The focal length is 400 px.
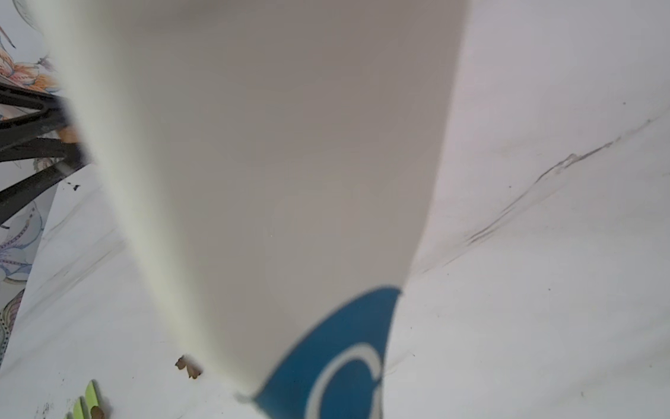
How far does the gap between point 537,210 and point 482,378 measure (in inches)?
4.75

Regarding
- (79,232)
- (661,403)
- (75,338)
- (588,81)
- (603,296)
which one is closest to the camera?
(661,403)

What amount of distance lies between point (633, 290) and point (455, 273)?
11.3 cm

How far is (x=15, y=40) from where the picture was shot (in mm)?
644

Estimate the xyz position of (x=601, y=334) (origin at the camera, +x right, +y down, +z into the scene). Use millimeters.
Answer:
(169, 74, 242)

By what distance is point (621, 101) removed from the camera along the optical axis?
0.287m

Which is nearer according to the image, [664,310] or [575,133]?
[664,310]

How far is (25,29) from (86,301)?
1.278 feet

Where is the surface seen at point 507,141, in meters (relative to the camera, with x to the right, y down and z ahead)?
(0.140, -0.051, 0.322)

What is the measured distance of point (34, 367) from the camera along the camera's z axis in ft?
1.916

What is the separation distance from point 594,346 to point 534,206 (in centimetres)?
9.8

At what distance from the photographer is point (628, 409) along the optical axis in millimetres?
222

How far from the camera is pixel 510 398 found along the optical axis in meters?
0.256

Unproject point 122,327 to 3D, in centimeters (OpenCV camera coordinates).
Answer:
(-26.9, 14.1, 50.6)

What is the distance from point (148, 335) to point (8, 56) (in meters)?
0.519

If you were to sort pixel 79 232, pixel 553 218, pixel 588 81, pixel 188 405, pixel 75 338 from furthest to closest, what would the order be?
1. pixel 79 232
2. pixel 75 338
3. pixel 188 405
4. pixel 588 81
5. pixel 553 218

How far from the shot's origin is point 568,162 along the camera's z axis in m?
0.291

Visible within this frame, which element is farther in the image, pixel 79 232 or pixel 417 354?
pixel 79 232

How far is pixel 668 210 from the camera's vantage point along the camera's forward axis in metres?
0.247

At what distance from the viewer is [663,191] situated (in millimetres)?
253

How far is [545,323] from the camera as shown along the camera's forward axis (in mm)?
261

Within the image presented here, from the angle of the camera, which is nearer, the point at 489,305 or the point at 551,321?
the point at 551,321

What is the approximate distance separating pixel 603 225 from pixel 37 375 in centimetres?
71.6
